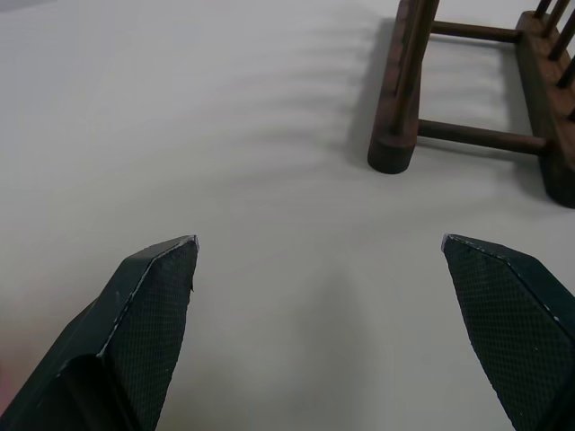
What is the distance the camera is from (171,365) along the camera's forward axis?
8.0 cm

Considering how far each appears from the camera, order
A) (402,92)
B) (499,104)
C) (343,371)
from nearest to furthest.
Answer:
(343,371) → (402,92) → (499,104)

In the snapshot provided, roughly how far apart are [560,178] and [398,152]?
0.08m

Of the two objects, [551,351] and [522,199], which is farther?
[522,199]

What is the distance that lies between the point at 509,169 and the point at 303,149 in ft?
0.38

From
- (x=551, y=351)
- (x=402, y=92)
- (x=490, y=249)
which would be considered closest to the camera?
(x=551, y=351)

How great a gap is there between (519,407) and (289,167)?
0.15 metres

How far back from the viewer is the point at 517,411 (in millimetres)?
69

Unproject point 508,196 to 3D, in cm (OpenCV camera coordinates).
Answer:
(11.4, -1.0, 18.1)

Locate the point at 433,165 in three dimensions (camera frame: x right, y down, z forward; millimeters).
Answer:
(80, -28, 195)

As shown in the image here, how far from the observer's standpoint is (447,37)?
30.4 centimetres

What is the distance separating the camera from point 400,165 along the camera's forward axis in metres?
0.19

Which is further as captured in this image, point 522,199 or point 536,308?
point 522,199

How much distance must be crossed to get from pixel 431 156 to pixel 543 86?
3.74 inches

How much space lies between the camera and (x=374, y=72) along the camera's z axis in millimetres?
265

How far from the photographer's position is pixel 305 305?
13.9 cm

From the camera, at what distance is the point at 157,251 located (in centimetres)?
8.1

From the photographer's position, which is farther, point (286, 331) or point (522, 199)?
point (522, 199)

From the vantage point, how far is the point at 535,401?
0.07 meters

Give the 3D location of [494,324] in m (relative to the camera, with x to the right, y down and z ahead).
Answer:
(0.046, 0.024, 0.078)

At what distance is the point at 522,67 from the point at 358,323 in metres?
0.25

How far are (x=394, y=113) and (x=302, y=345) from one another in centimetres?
12.3

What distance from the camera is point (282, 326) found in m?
0.13
